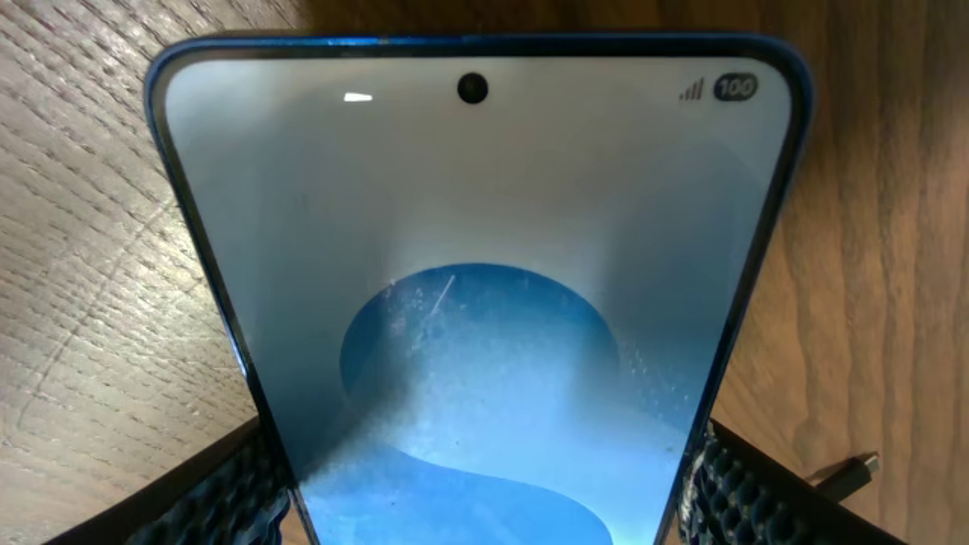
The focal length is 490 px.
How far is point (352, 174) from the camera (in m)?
0.061
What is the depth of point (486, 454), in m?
0.085
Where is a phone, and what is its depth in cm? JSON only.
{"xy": [482, 205], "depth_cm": 6.2}
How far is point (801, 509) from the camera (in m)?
0.062
